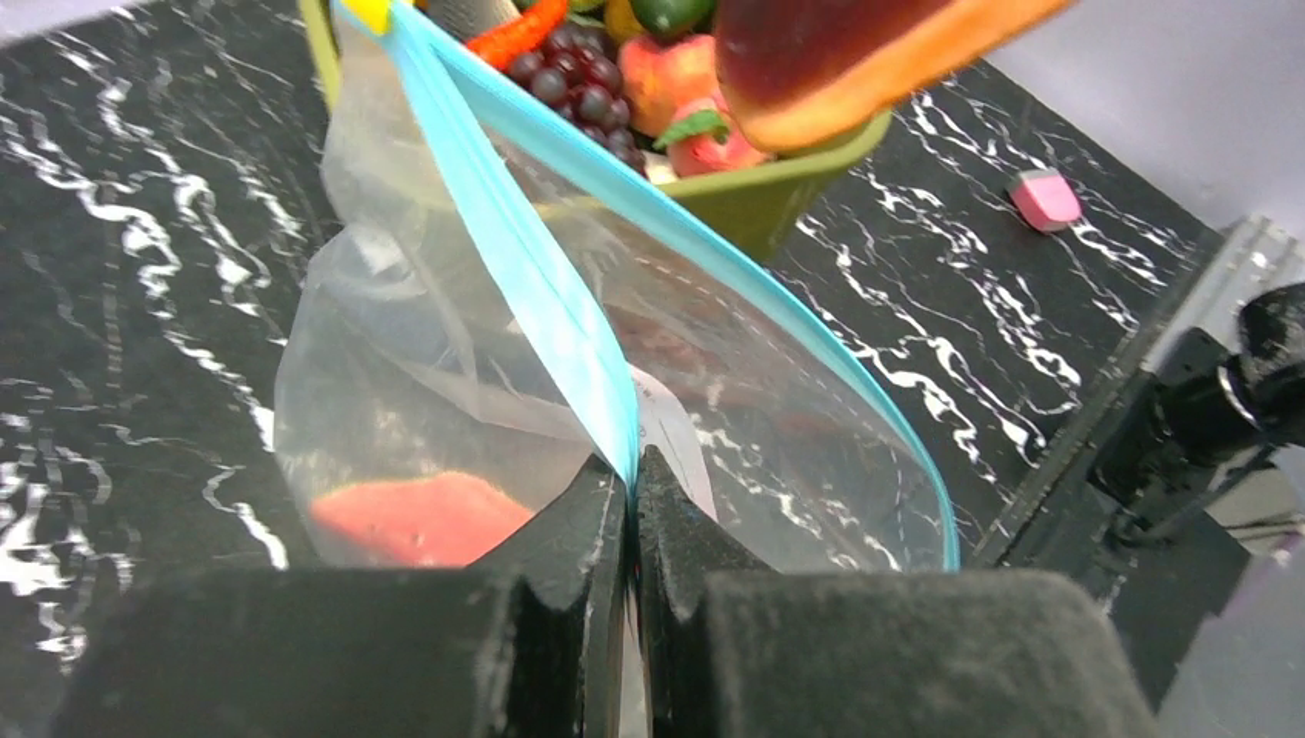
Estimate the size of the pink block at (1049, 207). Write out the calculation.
True size ≈ 5.6 cm
Edges: (1029, 172), (1061, 228)
Size in the image = √((1061 − 1029)² + (228 − 172)²) = 64 px
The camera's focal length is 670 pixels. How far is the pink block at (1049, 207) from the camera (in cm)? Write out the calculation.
Depth = focal length × true size / size in the image = 670 × 5.6 / 64 = 58.6 cm
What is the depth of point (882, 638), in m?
0.032
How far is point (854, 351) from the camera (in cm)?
47.8
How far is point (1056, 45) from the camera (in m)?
0.649
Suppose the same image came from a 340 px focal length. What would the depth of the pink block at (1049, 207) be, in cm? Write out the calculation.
Depth = focal length × true size / size in the image = 340 × 5.6 / 64 = 29.7 cm
